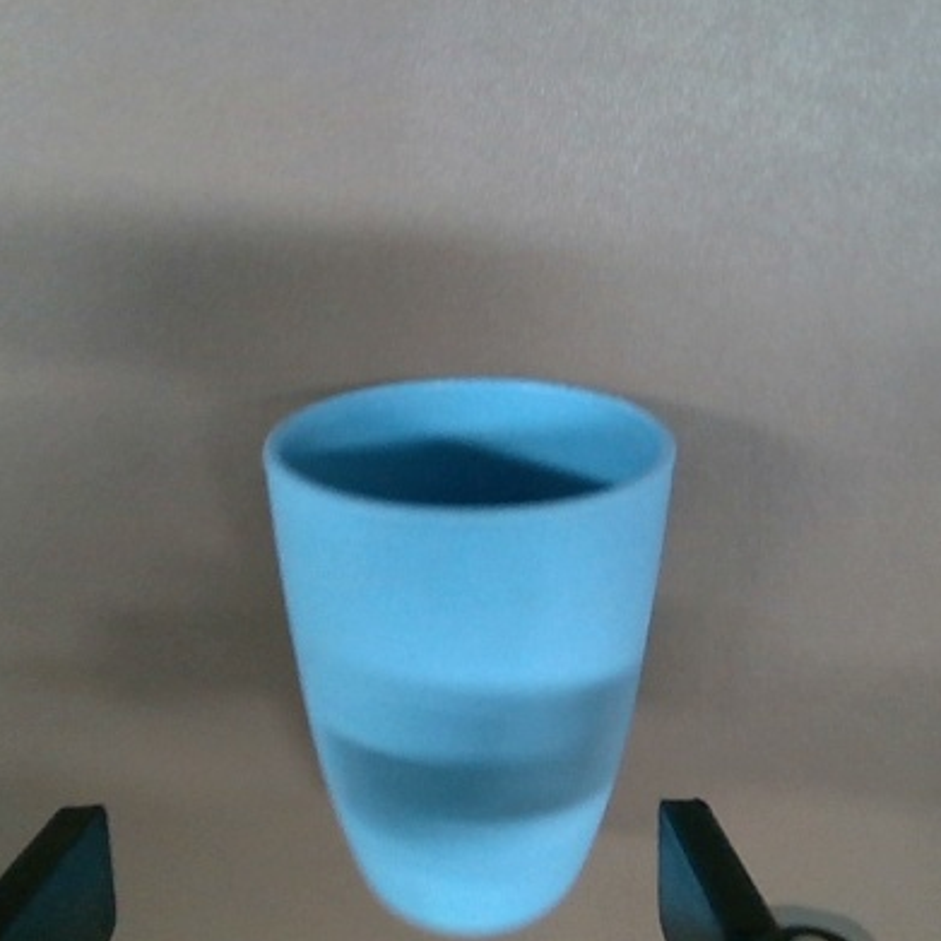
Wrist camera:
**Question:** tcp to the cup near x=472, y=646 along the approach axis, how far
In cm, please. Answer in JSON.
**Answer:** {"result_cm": 1.3}

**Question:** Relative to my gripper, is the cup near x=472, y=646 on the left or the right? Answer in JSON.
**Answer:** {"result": "right"}

